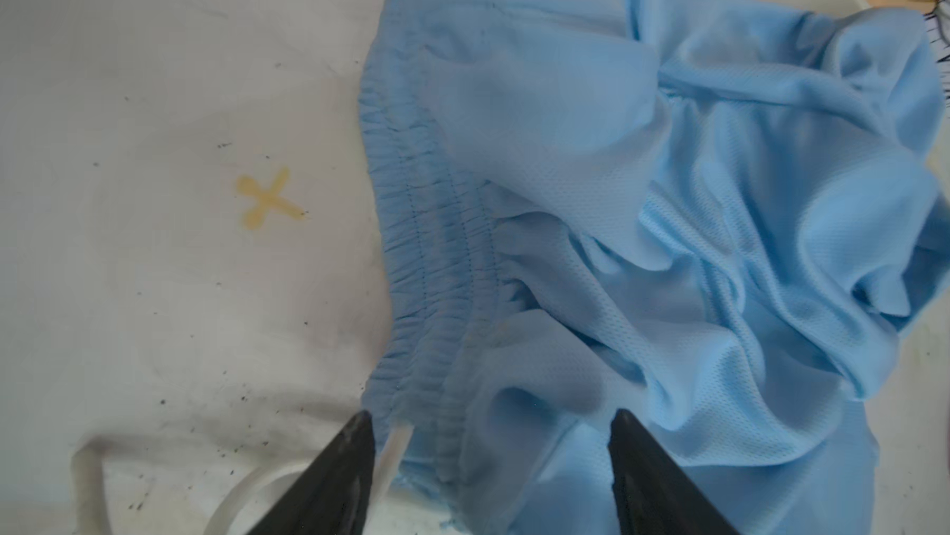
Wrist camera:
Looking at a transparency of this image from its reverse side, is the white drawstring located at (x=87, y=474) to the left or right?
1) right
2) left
1

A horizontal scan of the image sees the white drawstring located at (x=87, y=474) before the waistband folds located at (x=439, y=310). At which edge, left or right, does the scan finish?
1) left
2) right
2

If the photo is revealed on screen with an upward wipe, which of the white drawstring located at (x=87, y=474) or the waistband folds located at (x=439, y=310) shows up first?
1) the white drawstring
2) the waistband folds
1

